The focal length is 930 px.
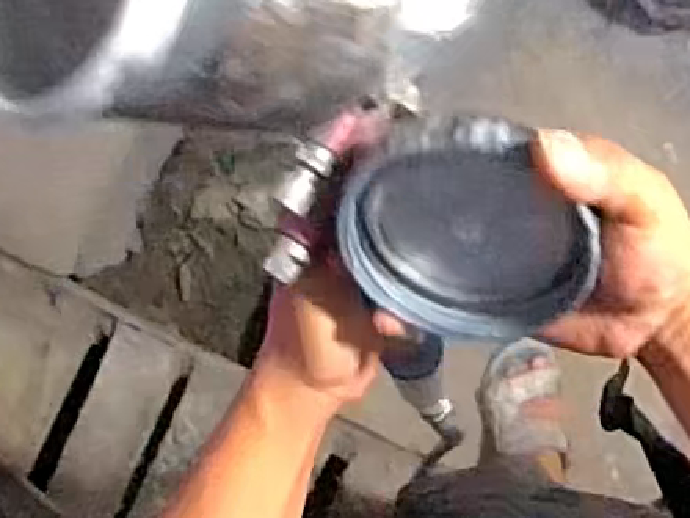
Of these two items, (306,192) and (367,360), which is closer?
(306,192)

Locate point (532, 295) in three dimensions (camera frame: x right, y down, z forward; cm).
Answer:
(7.6, 1.5, 37.8)

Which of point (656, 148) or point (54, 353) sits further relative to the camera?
point (54, 353)

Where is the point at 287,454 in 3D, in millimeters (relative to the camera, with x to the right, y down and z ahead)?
(-27, 92, 441)

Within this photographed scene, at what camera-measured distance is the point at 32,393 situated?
4.948ft

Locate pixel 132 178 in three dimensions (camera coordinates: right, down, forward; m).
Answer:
(-0.364, -0.139, 1.620)

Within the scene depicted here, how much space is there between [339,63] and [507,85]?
1.151 meters

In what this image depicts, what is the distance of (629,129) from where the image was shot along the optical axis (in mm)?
1378

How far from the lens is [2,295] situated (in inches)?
59.01

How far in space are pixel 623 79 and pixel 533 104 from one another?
13.4 cm

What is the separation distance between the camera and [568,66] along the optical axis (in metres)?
1.369

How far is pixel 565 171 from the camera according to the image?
0.311m

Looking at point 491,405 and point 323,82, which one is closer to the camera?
point 323,82

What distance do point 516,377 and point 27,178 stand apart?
1088mm

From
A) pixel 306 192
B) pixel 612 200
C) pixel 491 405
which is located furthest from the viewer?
pixel 491 405

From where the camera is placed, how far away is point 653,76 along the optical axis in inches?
52.53

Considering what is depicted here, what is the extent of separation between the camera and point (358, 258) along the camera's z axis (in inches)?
14.89

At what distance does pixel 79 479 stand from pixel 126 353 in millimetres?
206

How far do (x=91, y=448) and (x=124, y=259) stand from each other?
33.7cm

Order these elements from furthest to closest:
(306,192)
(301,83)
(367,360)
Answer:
(367,360) > (306,192) > (301,83)

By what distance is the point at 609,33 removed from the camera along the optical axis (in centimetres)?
133.8

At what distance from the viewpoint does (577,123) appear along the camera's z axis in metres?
1.395

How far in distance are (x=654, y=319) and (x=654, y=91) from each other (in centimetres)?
106.3
